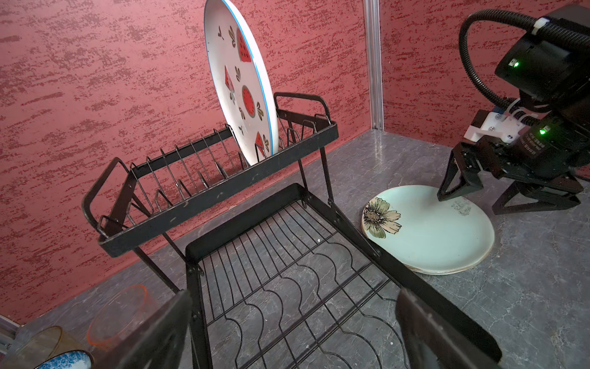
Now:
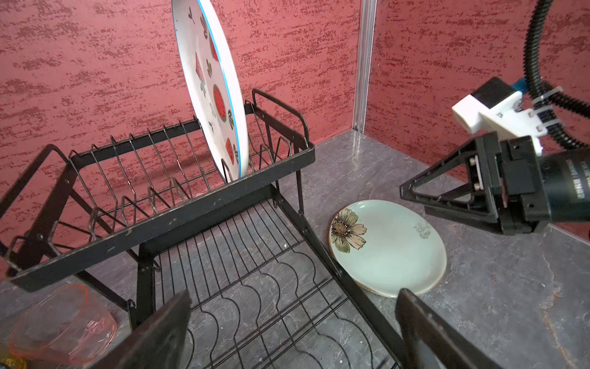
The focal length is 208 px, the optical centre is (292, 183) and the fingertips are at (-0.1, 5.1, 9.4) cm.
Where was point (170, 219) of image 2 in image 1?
[218, 192]
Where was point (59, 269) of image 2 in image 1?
[134, 239]
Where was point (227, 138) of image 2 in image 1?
[257, 132]
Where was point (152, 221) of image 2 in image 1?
[204, 194]
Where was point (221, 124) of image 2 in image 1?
[250, 123]
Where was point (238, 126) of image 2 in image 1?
[268, 109]
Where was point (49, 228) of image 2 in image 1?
[120, 218]
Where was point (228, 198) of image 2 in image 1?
[264, 173]
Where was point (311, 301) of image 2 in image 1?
[352, 288]
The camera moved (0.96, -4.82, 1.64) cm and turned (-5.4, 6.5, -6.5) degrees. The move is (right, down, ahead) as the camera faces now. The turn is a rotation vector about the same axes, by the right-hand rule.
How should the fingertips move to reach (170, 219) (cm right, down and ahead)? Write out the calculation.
In image 1: (218, 192)
Lens distortion: small
Corrected for the turn = (218, 192) rotated by (5.4, -6.5, 6.5) degrees = (191, 162)
Shift in y = 162 - 219 = -57 px
Pixels from centre = 162 - 183 = -21 px
Depth = (focal length * move down - pixels from centre * move ahead) / shift = (208 * (-4.82) - (-21) * 1.64) / (-57) = (-1002.56 - (-34.44)) / (-57) = -968.12 / (-57) = 17.0 cm
Right of the camera ~ -10.1 cm
Down from the camera ~ 2.7 cm
Offset = (right, down, depth) - fingertips = (-10.1, 2.7, 17.0) - (-0.1, 5.1, 9.4) = (-10.0, -2.4, 7.6) cm
Between the fingers? no
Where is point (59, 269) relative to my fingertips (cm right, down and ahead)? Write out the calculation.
In image 1: (134, 239)
Lens distortion: small
Corrected for the turn = (134, 239) rotated by (5.4, -6.5, 6.5) degrees = (92, 202)
Shift in y = 202 - 269 = -67 px
Pixels from centre = 202 - 183 = 19 px
Depth = (focal length * move down - pixels from centre * move ahead) / shift = (208 * (-4.82) - 19 * 1.64) / (-67) = (-1002.56 - 31.16) / (-67) = -1033.72 / (-67) = 15.4 cm
Right of the camera ~ -17.4 cm
Down from the camera ~ 6.0 cm
Offset = (right, down, depth) - fingertips = (-17.4, 6.0, 15.4) - (-0.1, 5.1, 9.4) = (-17.3, 0.9, 6.0) cm
Between the fingers? no
